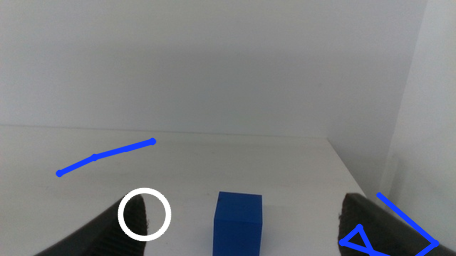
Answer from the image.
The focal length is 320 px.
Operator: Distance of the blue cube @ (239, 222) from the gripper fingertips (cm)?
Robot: 21.4
